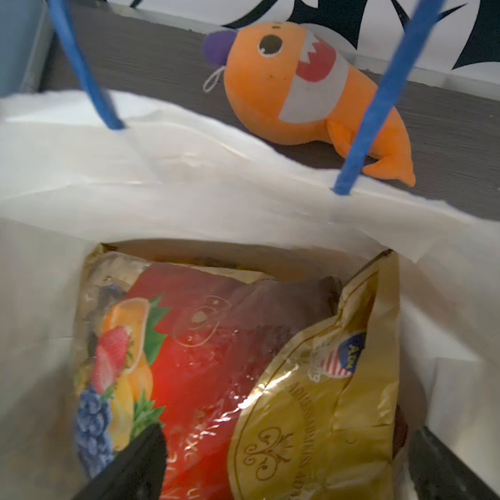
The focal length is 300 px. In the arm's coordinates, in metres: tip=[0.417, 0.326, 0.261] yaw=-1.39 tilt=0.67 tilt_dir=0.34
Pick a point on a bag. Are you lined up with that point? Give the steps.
Bag: at (3, 197)
Going straight down, the gripper lands at: (306, 400)
Gap right in the image ≈ -0.119 m
Gap up in the image ≈ 0.082 m
Image right, in the arm's axes = (cos(yaw), sin(yaw)) = (cos(-1.39), sin(-1.39)) = (0.180, -0.984)
Image up, in the arm's axes = (-sin(yaw), cos(yaw)) = (0.984, 0.180)
Move = gap right × image right + gap up × image up = -0.119 × (0.180, -0.984) + 0.082 × (0.984, 0.180) = (0.059, 0.132) m
Target = tip + move = (0.417, 0.326) + (0.059, 0.132) = (0.476, 0.458) m
Length of the move = √(0.059² + 0.132²) = 0.145 m
Lined up (within 0.02 m)? 0.145 ≥ 0.02, so no
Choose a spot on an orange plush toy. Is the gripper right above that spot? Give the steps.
Orange plush toy: at (301, 97)
Going straight down, the gripper lands at: (306, 400)
Gap right in the image ≈ -0.010 m
Gap up in the image ≈ 0.231 m
Image right, in the arm's axes = (cos(yaw), sin(yaw)) = (cos(-1.39), sin(-1.39)) = (0.180, -0.984)
Image up, in the arm's axes = (-sin(yaw), cos(yaw)) = (0.984, 0.180)
Move = gap right × image right + gap up × image up = -0.010 × (0.180, -0.984) + 0.231 × (0.984, 0.180) = (0.226, 0.051) m
Target = tip + move = (0.417, 0.326) + (0.226, 0.051) = (0.643, 0.377) m
Length of the move = √(0.226² + 0.051²) = 0.232 m
Lined up (within 0.02 m)? 0.232 ≥ 0.02, so no
